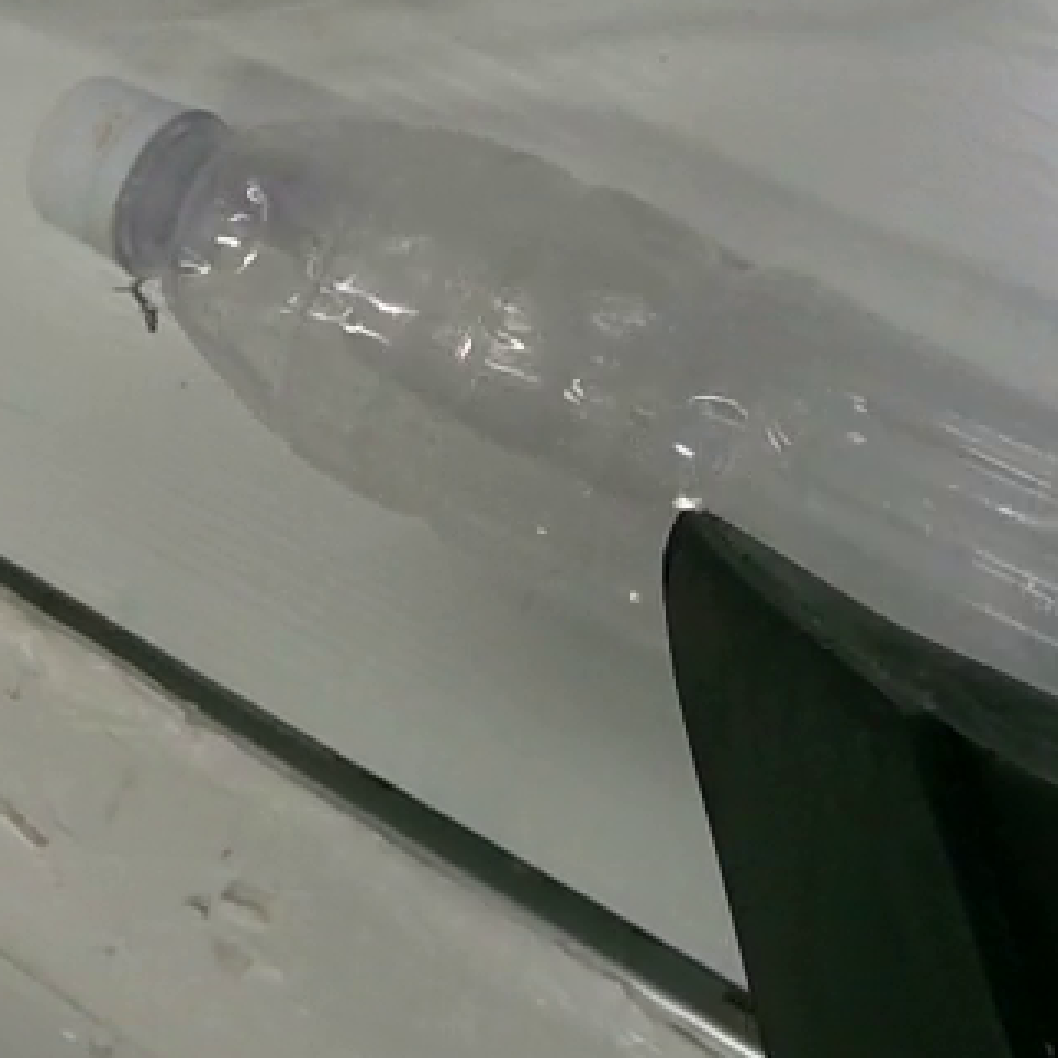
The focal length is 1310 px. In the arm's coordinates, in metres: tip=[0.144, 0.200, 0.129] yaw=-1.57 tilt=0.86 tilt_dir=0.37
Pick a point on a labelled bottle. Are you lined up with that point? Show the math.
Labelled bottle: at (489, 341)
Going straight down, the gripper lands at: (557, 423)
Gap right in the picture ≈ -0.013 m
Gap up in the picture ≈ 0.016 m
Picture right, in the arm's axes = (cos(yaw), sin(yaw)) = (cos(-1.57), sin(-1.57)) = (0.001, -1.000)
Picture up, in the arm's axes = (-sin(yaw), cos(yaw)) = (1.000, 0.001)
Move = gap right × picture right + gap up × picture up = -0.013 × (0.001, -1.000) + 0.016 × (1.000, 0.001) = (0.016, 0.013) m
New position = tip + move = (0.144, 0.200) + (0.016, 0.013) = (0.160, 0.213) m
Length of the move = √(0.016² + 0.013²) = 0.021 m
Lined up (within 0.02 m)? 0.021 ≥ 0.02, so no
